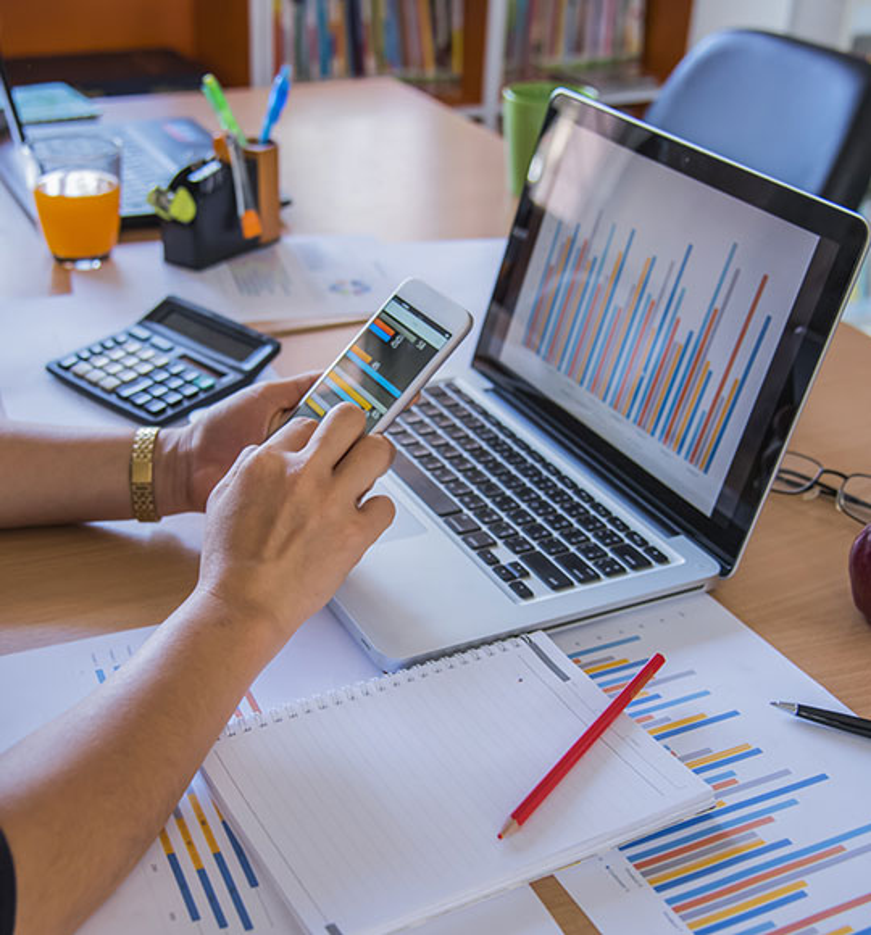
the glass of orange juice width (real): 7 cm
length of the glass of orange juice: 12 cm
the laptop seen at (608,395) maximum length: 39 cm
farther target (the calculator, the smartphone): the calculator
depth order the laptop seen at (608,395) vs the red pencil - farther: the laptop
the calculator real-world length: 17 cm
